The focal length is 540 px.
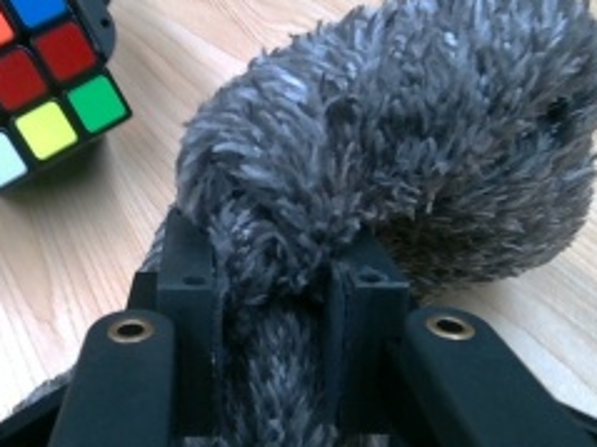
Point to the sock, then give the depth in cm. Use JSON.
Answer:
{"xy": [420, 138], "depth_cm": 8.3}

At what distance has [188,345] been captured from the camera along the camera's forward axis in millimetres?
72

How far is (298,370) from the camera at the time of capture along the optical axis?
0.081 metres

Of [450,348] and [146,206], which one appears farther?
[146,206]

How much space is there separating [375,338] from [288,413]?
0.054 ft

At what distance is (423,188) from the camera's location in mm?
88

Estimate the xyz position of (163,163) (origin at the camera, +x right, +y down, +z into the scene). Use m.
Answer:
(-0.055, -0.024, 0.214)

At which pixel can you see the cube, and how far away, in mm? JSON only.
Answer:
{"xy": [13, 78], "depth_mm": 154}

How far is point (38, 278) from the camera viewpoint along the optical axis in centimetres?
18.0

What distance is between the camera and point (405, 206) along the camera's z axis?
0.290ft

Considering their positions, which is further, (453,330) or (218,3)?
(218,3)

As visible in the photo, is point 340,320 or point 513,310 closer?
point 340,320

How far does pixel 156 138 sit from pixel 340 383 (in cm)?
16.8

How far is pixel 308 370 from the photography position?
82 millimetres

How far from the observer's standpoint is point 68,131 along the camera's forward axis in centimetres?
16.4

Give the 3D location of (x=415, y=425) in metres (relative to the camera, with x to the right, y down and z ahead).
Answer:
(0.014, 0.024, 0.068)

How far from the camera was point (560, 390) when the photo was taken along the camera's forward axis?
17.1cm

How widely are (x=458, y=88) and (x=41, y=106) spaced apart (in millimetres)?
131

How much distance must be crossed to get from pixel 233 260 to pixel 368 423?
0.097 feet
